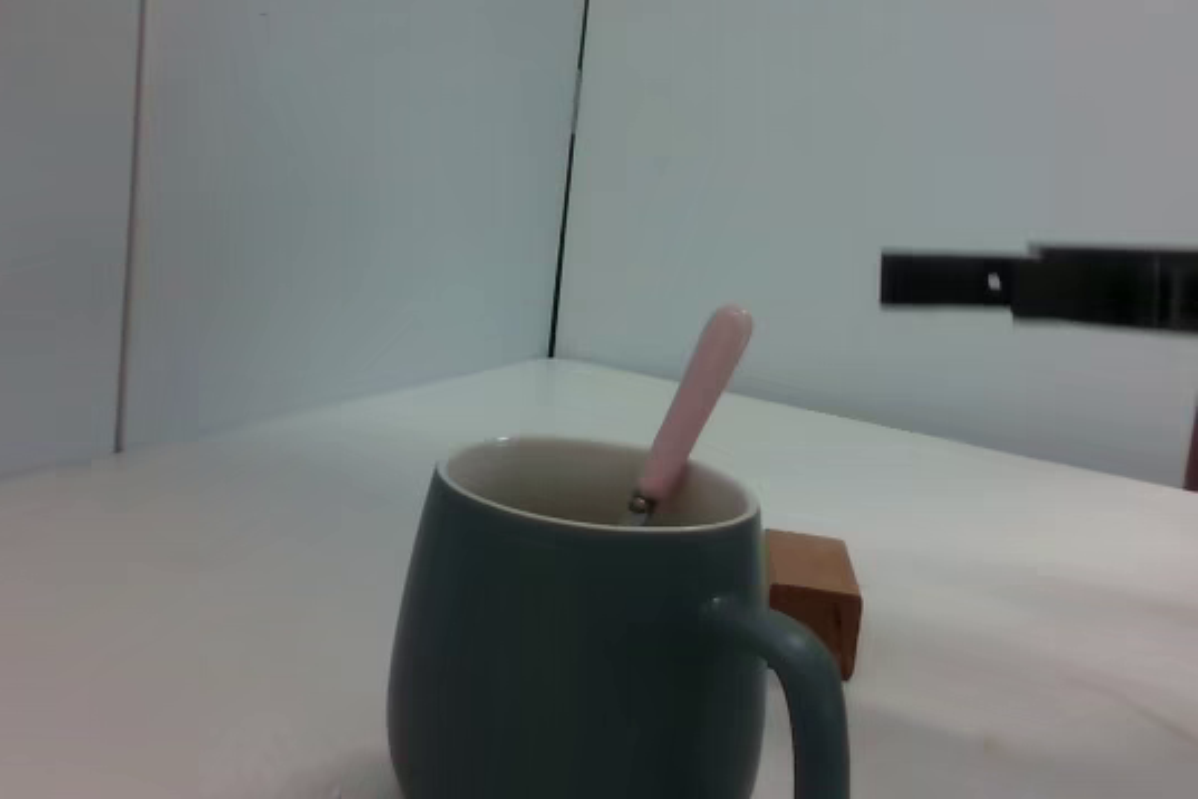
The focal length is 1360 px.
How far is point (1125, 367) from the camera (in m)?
0.791
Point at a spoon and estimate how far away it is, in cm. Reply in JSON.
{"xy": [686, 418], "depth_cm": 34.0}
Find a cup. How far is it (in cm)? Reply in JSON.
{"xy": [585, 655], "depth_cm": 29.0}
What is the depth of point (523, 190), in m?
0.886
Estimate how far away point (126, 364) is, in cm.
61.2
